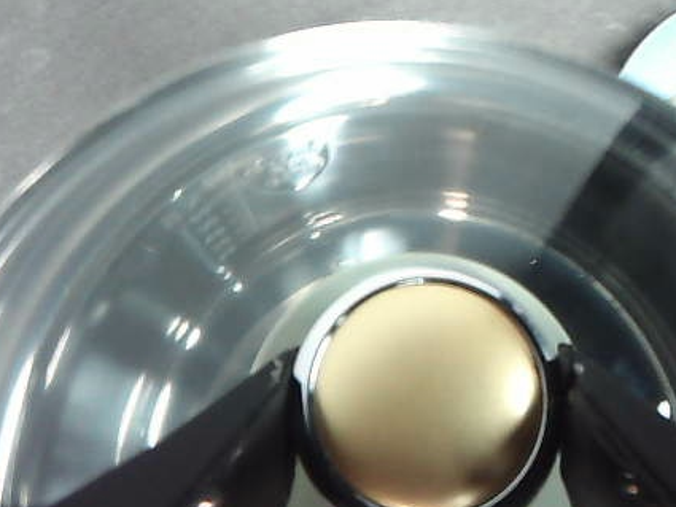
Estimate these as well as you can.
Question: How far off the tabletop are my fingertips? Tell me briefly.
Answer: The drop is 191 mm.

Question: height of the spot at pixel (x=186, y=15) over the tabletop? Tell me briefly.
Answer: Its height is 0 mm.

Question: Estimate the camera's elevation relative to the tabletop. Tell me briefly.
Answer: The camera is at 324 mm.

